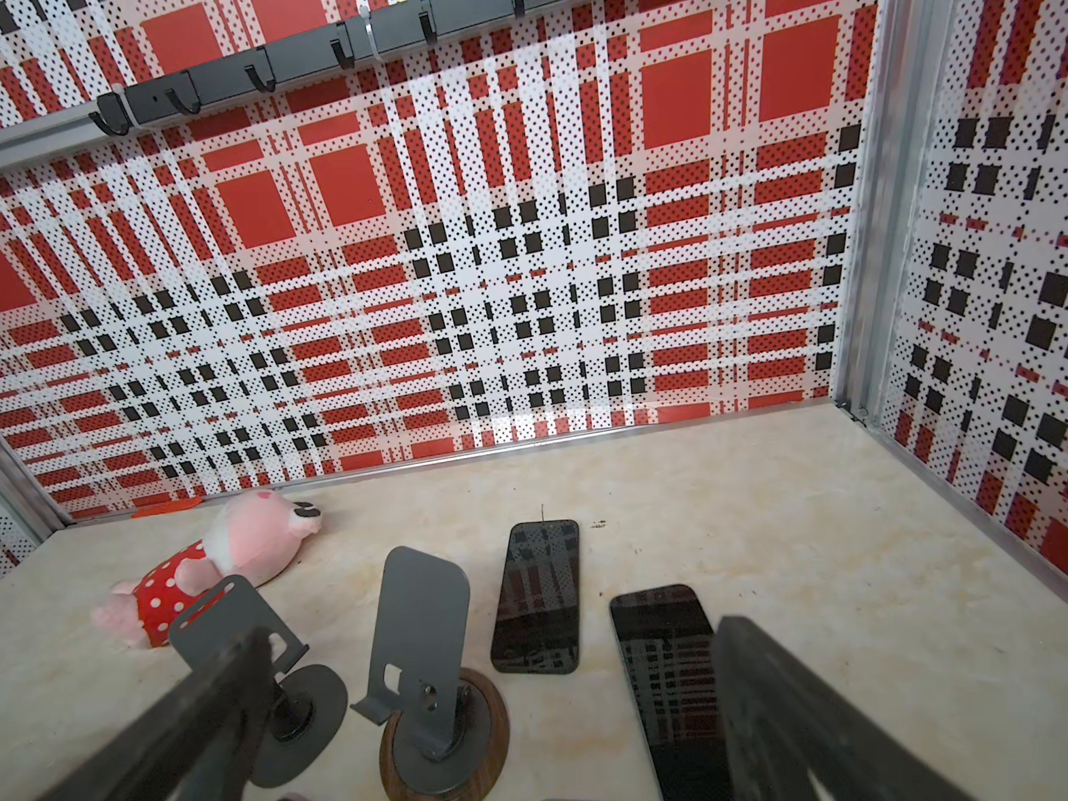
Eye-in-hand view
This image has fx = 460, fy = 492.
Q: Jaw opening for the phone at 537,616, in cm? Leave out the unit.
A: 7.0
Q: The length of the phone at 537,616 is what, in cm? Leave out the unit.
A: 14.2
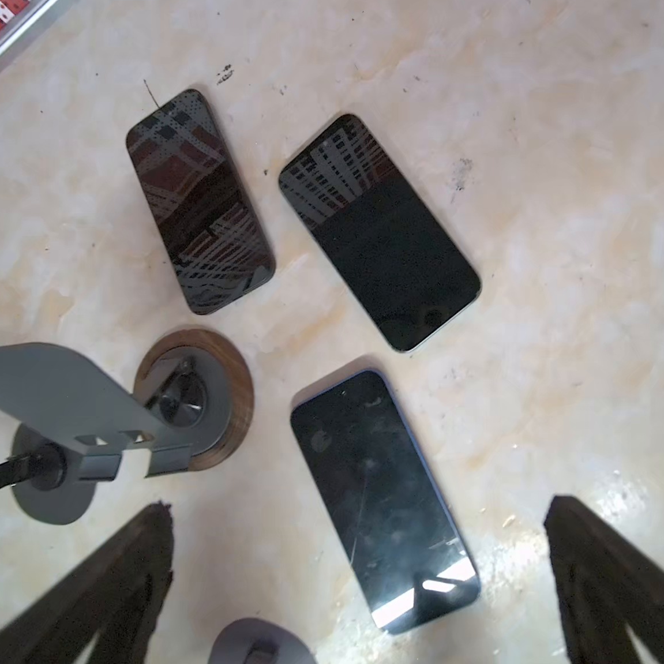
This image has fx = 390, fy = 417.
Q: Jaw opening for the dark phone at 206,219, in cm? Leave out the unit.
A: 7.1
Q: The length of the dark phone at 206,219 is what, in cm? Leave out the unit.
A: 14.9
